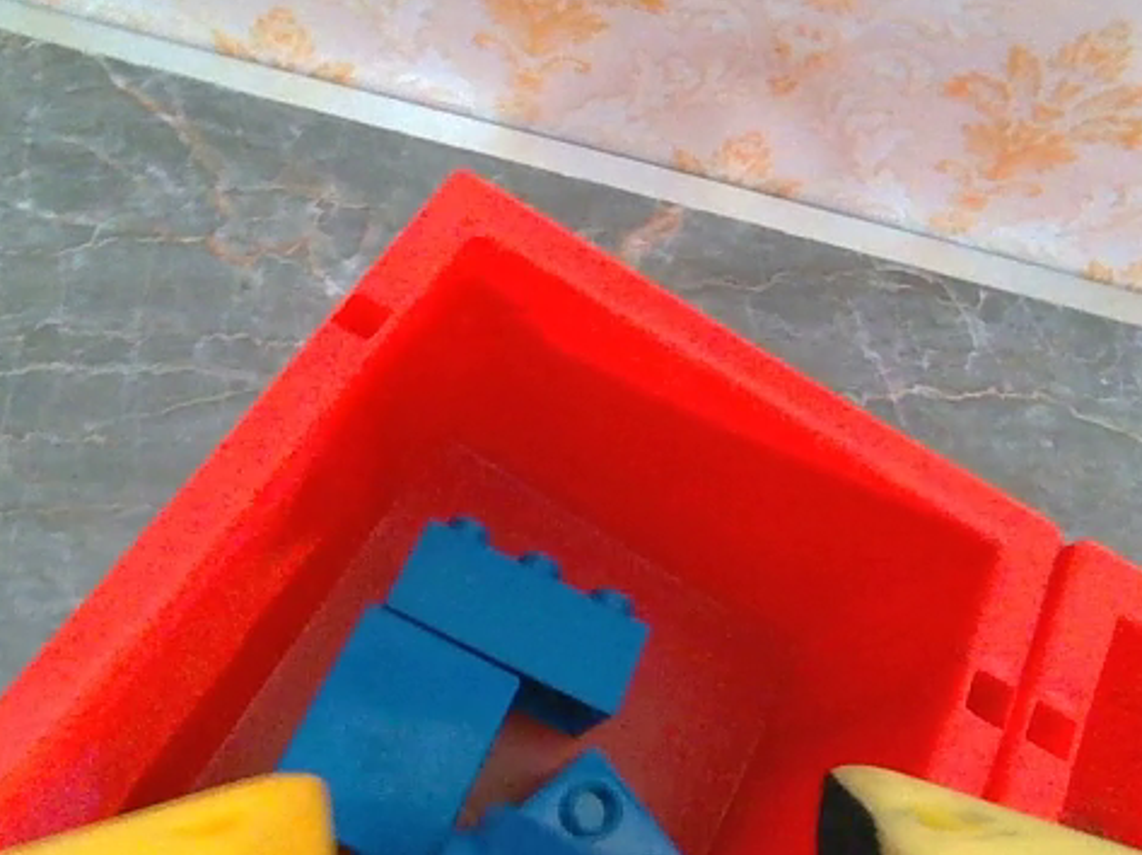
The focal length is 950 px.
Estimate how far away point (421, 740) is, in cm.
16.6
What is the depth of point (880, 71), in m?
0.26
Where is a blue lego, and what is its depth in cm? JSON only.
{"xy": [587, 805], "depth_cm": 16.3}
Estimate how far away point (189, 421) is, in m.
0.22
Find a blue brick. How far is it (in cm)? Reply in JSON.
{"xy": [404, 720], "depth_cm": 16.7}
